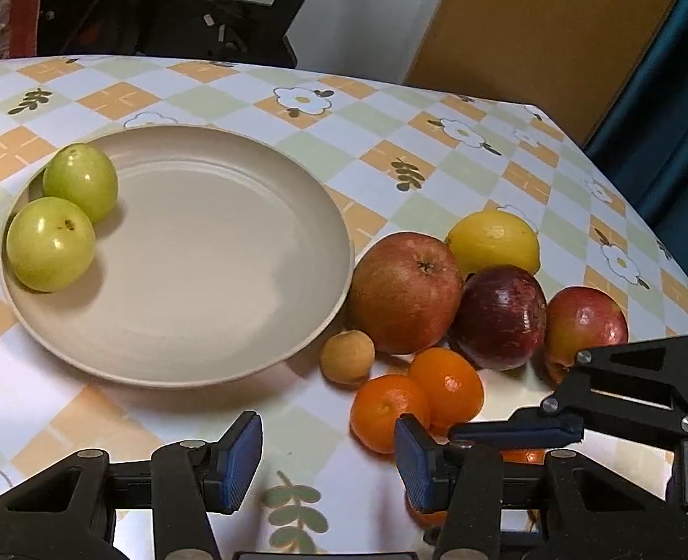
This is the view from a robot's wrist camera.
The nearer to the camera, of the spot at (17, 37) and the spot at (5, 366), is the spot at (5, 366).
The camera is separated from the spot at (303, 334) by twenty-two centimetres.
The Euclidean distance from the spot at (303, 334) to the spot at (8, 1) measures one hundred four centimetres.
